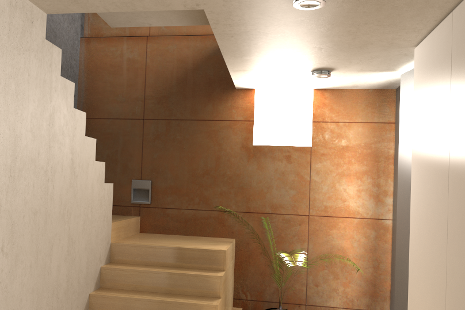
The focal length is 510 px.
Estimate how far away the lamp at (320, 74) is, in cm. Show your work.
Endpoints: (311, 73), (331, 73)
Physical size ≈ 17.2 cm
Apparent size = 331 − 311 = 20 px
Distance from the camera = focal length × physical size / apparent size = 510 × 17.2 / 20 = 438.6 cm
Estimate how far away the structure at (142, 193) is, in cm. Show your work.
Endpoints: (141, 179), (141, 203)
Physical size ≈ 26.4 cm
Apparent size = 203 − 179 = 24 px
Distance from the camera = focal length × physical size / apparent size = 510 × 26.4 / 24 = 561.0 cm
